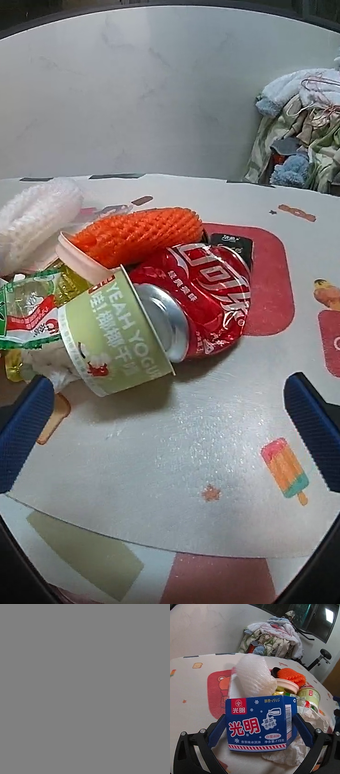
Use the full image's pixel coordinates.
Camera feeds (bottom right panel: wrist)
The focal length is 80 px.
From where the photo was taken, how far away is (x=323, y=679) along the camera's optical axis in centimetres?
103.7

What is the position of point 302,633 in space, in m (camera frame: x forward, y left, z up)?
(0.996, -0.827, 1.003)

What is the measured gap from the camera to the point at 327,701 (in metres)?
0.33

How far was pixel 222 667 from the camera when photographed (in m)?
0.28

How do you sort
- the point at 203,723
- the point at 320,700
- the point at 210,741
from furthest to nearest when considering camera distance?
1. the point at 320,700
2. the point at 203,723
3. the point at 210,741

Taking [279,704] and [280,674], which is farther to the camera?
[280,674]

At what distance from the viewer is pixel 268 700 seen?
3.99 inches

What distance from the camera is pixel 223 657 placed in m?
0.34

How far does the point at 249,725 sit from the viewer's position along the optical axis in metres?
0.10

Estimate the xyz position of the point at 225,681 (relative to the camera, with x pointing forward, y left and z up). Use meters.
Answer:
(0.228, 0.089, 0.021)

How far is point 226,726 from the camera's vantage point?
0.335 ft

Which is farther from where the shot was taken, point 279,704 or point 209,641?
point 209,641

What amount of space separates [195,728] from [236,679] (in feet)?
0.52

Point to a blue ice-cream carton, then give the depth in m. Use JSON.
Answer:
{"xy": [260, 721], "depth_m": 0.096}

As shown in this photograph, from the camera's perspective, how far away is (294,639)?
67.5 centimetres

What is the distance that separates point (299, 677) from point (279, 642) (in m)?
0.71

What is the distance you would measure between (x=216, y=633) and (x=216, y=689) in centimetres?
89.8

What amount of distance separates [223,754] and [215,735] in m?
0.07
